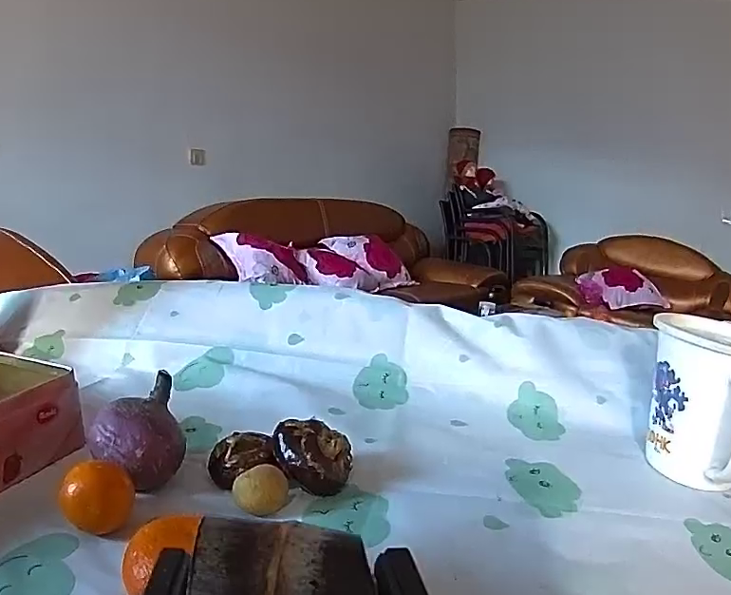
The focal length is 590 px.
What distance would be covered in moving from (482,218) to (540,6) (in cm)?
193.9

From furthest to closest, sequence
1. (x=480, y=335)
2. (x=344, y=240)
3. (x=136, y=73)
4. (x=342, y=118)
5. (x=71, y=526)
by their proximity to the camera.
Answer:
(x=342, y=118), (x=344, y=240), (x=136, y=73), (x=480, y=335), (x=71, y=526)

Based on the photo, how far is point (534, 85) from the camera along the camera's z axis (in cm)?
436.9

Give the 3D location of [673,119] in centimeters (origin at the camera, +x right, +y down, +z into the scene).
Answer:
(225.5, -138.4, 371.0)

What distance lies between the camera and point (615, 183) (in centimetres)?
403.7

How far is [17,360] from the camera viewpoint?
0.336 metres

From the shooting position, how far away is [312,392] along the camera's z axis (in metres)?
0.424

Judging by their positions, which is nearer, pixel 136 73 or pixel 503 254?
pixel 136 73

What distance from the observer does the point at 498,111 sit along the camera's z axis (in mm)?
4594

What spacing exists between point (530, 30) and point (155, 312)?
4.684 metres

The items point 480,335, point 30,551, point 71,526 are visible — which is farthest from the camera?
point 480,335

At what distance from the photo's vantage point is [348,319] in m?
0.494

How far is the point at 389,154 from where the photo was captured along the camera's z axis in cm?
422.1

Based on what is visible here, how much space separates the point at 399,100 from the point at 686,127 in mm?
2142

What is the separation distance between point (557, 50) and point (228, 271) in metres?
3.284

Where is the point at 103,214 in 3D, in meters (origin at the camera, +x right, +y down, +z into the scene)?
(-1.258, -0.450, 2.652)

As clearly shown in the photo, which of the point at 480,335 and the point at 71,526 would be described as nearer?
the point at 71,526

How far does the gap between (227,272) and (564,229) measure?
2785 millimetres

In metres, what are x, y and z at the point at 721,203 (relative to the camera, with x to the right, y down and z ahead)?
(2.525, -0.776, 3.551)

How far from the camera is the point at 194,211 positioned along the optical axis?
305.1cm

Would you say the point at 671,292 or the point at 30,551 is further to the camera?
the point at 671,292

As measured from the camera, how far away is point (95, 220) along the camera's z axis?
8.593 ft

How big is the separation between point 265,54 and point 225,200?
3.151ft
